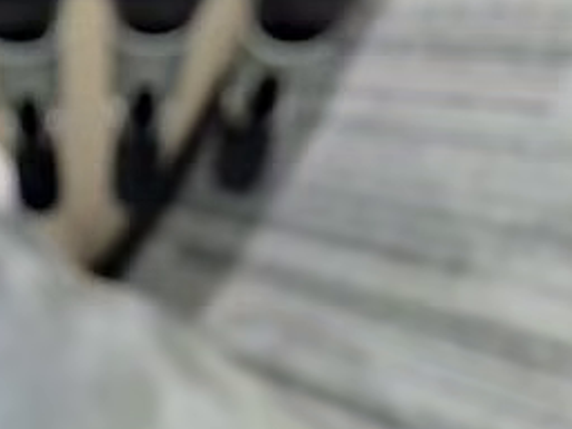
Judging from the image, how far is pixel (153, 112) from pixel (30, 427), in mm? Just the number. 63
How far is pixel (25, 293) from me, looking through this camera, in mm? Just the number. 133
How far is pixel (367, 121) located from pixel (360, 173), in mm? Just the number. 35
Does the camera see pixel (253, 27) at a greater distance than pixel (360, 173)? No
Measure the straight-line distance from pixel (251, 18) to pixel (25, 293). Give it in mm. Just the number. 69
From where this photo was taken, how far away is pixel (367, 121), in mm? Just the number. 431
